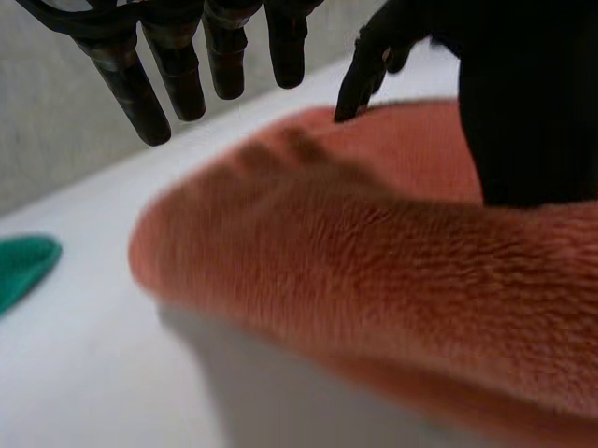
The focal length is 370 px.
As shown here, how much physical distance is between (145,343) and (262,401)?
8.6cm

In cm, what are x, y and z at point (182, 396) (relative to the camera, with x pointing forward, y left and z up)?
(16.9, 5.4, -7.8)

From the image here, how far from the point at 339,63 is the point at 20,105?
58.4 centimetres

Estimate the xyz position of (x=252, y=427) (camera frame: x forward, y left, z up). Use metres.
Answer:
(0.147, 0.019, -0.081)

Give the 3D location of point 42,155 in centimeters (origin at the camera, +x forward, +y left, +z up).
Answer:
(60.5, 42.8, 12.0)

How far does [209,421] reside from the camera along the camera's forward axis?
0.154m

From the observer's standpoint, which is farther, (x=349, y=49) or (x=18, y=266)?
(x=349, y=49)

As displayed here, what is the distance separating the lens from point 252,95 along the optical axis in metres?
0.740

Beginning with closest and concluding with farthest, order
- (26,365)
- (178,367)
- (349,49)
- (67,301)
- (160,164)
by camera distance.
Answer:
1. (178,367)
2. (26,365)
3. (67,301)
4. (160,164)
5. (349,49)

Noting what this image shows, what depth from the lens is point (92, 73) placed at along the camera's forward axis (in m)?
0.602

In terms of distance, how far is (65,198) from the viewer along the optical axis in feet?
1.838

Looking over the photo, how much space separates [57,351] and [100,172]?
1.665ft

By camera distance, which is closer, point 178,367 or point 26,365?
point 178,367

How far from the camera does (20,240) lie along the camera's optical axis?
1.061 feet

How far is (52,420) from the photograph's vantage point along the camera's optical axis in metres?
0.178

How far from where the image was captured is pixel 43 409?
187mm

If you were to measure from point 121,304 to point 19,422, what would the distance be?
7.9 cm

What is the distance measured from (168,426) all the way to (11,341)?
0.166 m

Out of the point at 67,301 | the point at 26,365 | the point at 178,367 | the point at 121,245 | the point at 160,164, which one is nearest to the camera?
the point at 178,367

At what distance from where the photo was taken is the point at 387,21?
18.3 centimetres

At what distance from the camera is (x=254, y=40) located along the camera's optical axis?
0.708m

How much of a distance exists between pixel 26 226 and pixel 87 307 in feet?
1.093

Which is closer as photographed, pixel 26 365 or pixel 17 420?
pixel 17 420
